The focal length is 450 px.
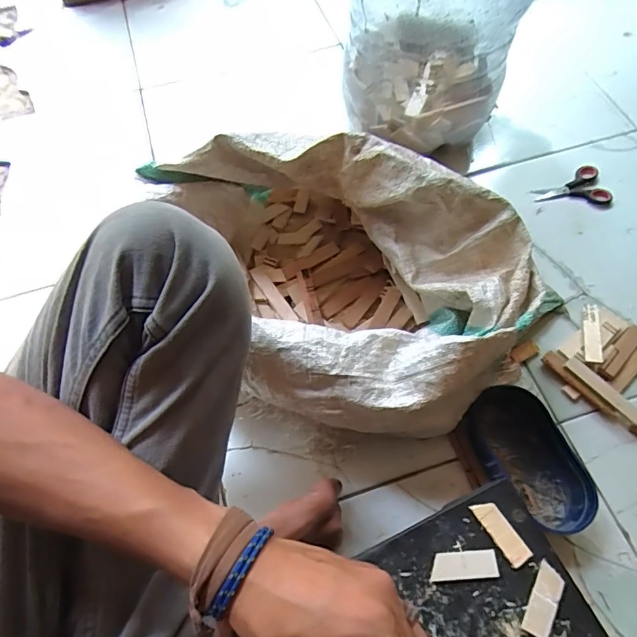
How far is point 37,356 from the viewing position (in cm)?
33.4

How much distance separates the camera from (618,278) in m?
0.621

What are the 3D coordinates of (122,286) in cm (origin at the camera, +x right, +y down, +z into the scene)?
(-13.4, -2.2, 30.6)

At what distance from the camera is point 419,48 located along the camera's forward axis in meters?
0.561

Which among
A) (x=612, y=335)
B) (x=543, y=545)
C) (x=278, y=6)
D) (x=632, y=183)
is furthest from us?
(x=278, y=6)

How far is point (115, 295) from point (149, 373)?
5.8 cm

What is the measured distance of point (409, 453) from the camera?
0.523 metres

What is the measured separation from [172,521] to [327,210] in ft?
1.640

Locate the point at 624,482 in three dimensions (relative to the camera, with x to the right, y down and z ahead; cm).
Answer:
(34.0, 18.3, 49.9)

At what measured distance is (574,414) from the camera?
21.15 inches

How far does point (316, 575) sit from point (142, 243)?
233mm

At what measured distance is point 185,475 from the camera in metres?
0.331

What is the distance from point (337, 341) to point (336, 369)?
0.029 meters

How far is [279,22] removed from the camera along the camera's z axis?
107.0cm

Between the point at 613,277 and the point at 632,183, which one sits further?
the point at 632,183

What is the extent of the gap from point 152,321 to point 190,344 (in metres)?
0.030

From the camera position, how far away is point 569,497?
0.490 metres

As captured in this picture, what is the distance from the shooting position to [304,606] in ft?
0.778

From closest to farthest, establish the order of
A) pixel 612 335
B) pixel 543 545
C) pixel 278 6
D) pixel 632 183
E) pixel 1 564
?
pixel 1 564 → pixel 543 545 → pixel 612 335 → pixel 632 183 → pixel 278 6

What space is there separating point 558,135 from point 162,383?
727 mm

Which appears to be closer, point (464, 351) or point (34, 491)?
point (34, 491)

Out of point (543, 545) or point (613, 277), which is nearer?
point (543, 545)

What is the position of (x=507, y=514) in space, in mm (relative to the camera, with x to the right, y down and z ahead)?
(155, 161, 368)
